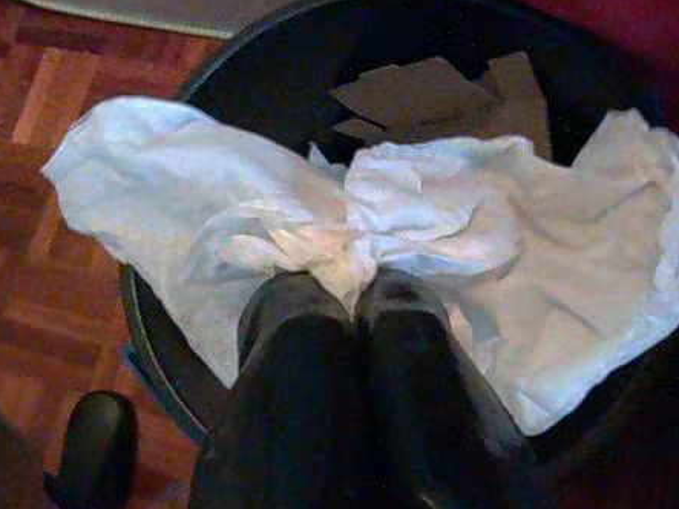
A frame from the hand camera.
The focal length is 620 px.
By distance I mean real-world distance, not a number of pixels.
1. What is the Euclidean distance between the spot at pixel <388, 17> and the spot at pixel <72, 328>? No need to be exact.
454 mm
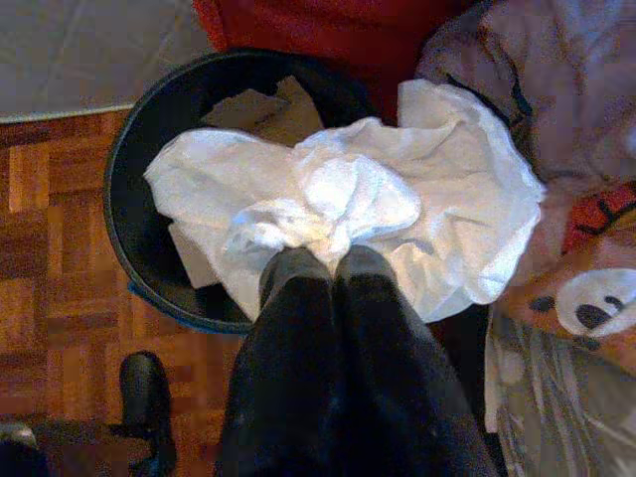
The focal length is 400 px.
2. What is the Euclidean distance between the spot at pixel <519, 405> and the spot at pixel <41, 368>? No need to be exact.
697 mm
